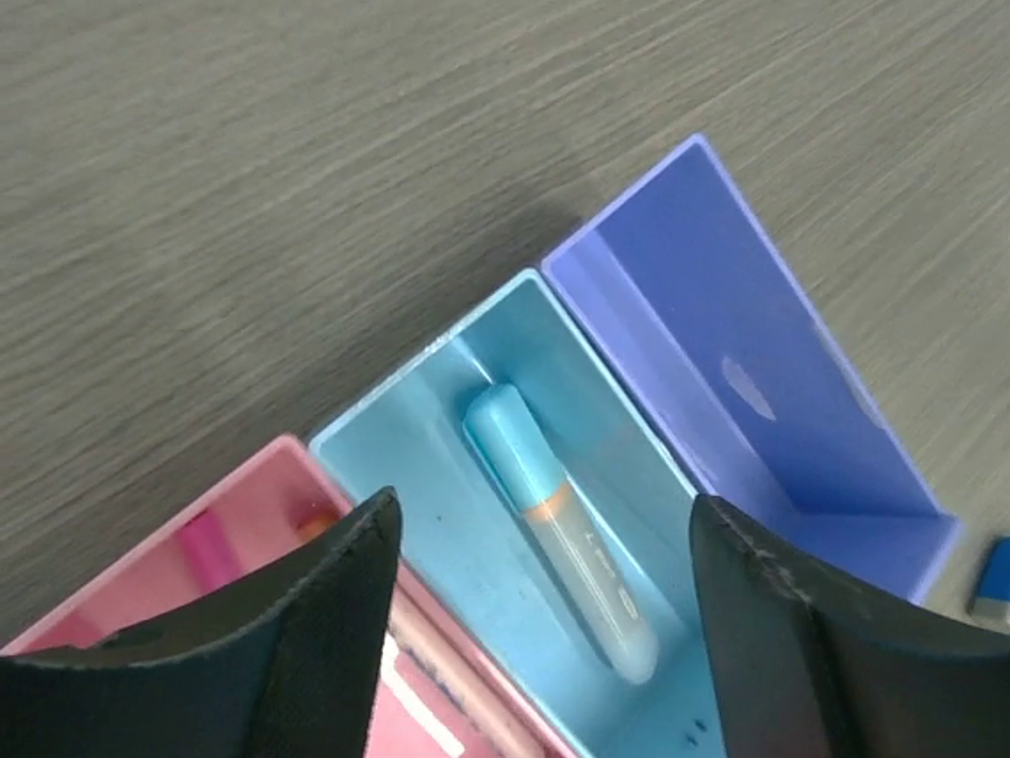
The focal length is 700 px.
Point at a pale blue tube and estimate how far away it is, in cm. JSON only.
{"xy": [559, 530], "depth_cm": 23.8}
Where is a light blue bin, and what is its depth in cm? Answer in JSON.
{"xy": [612, 434], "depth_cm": 20.8}
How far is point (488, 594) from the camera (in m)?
0.24
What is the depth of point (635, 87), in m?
0.28
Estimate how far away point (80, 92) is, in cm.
20.2
